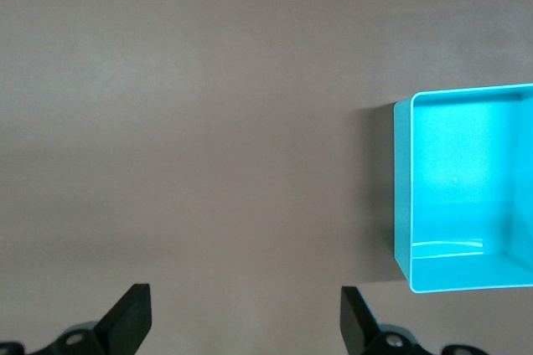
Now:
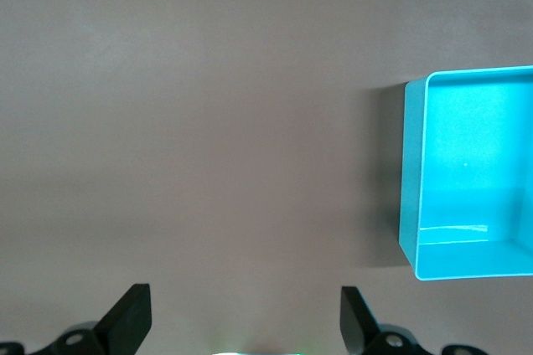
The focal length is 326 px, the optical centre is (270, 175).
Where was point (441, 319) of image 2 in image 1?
[440, 334]
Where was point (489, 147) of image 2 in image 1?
[477, 163]
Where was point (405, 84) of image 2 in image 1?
[393, 104]
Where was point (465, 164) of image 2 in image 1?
[455, 179]
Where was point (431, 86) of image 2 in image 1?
[416, 106]
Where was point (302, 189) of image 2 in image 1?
[299, 206]
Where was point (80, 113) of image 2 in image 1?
[87, 136]
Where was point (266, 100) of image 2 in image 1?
[262, 121]
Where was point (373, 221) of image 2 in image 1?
[368, 236]
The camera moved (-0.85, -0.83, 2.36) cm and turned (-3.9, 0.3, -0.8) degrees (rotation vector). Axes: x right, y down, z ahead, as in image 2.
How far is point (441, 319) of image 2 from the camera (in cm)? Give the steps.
Same point in image 1: (440, 334)
Lens distortion: small
Without the rotation = (440, 334) rotated by (3.9, -0.3, 0.8) degrees = (431, 309)
Parallax in x = 431 − 441 = -10 px
Pixels from centre = 431 − 270 = 161 px
Depth = (focal length × move right − pixels from centre × move ahead) / parallax = (326 × (-0.85) − 161 × 2.36) / (-10) = (-277.1 − 379.96) / (-10) = -657.06 / (-10) = 65.7 cm
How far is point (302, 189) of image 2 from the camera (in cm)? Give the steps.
Same point in image 1: (299, 206)
Lens distortion: small
Without the rotation = (299, 206) rotated by (3.9, -0.3, 0.8) degrees = (297, 184)
Parallax in x = 297 − 302 = -5 px, too small to triangulate
Depth by eye ≈ 59.0 cm
